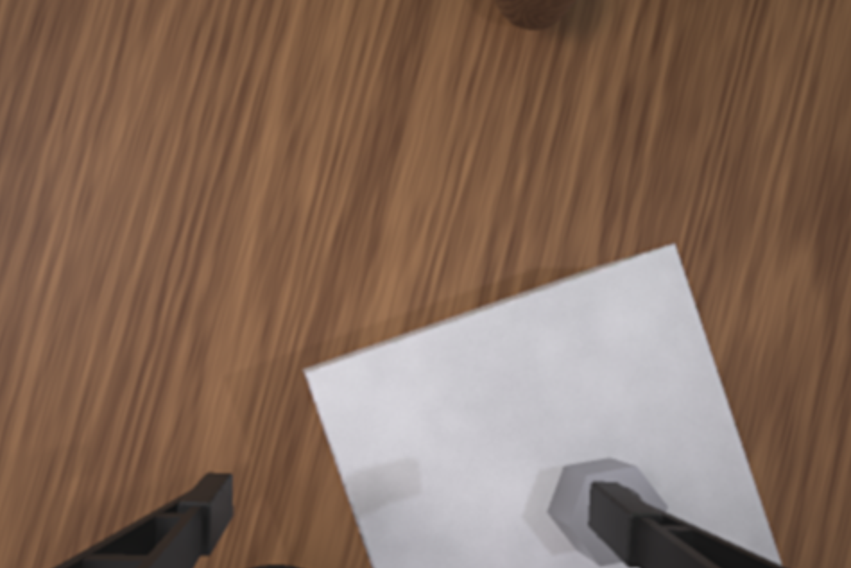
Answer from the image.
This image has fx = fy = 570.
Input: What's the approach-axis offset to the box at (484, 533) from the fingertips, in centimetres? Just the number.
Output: 5.8
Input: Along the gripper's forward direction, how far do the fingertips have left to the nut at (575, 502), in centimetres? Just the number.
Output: 4.7
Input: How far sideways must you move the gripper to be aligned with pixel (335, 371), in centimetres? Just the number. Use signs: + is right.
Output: -2.2
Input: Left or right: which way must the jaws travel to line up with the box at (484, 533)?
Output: right
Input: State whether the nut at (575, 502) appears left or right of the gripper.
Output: right
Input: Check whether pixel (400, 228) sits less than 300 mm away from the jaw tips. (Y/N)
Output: Y
